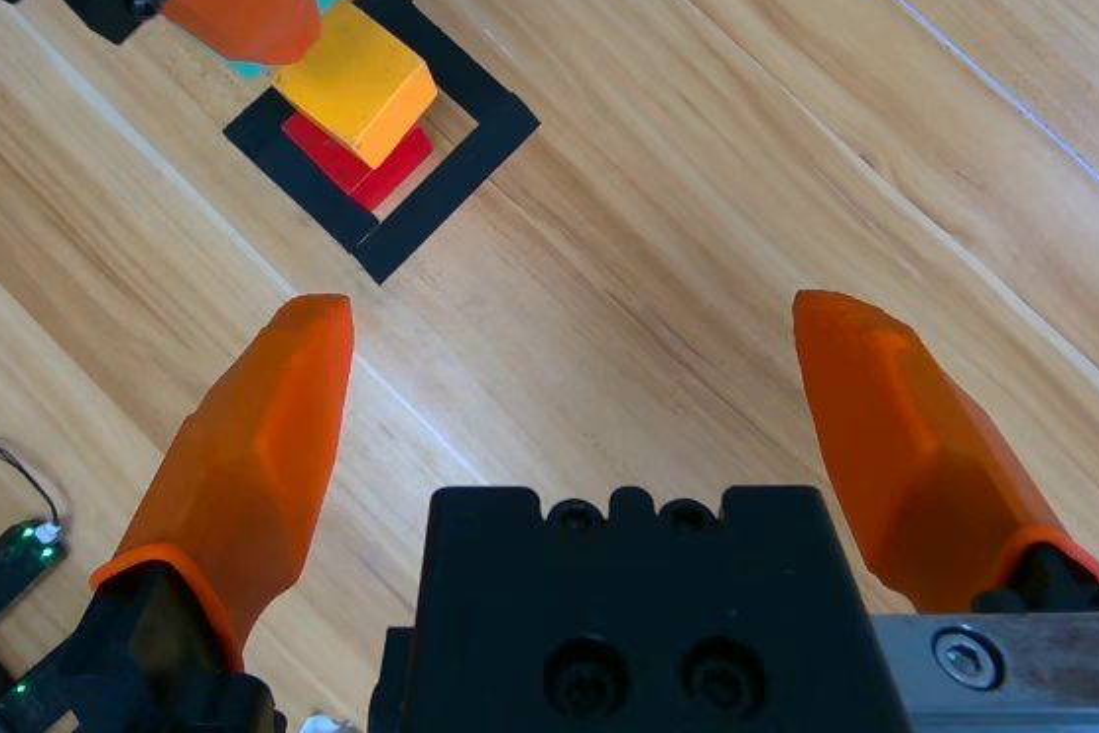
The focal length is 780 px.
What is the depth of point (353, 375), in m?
0.338
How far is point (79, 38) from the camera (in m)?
0.354
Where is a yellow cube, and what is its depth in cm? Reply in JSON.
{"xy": [361, 81], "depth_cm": 26.7}
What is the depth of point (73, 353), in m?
0.341
